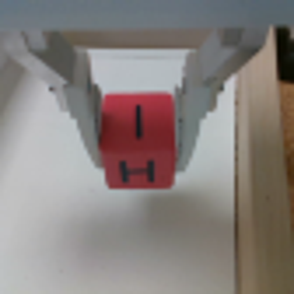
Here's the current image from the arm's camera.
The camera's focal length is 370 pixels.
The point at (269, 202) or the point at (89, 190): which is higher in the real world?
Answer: the point at (269, 202)
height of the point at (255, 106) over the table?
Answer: 6.4 centimetres
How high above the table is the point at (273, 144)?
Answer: 6.4 centimetres
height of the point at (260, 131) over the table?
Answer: 6.4 centimetres
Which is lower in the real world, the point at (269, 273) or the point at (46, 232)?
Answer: the point at (46, 232)
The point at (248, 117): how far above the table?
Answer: 6.4 centimetres
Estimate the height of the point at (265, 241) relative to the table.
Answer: 6.3 centimetres
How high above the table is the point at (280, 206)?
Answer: 6.3 centimetres
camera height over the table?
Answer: 21.2 centimetres
